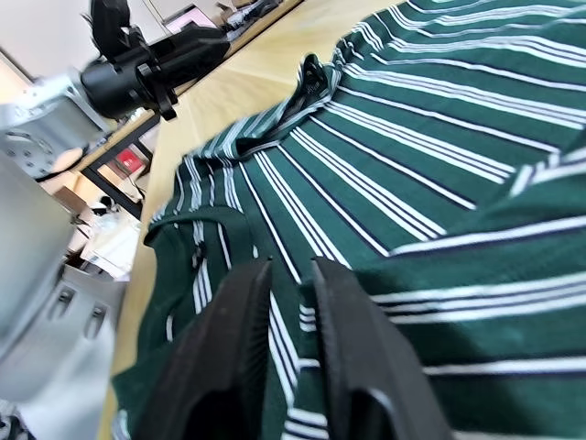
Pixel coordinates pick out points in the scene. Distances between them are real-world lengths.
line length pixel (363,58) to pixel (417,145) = 17 centimetres.
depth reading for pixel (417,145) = 15 centimetres.
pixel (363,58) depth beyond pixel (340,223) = 12 centimetres.
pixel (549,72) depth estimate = 13 centimetres.
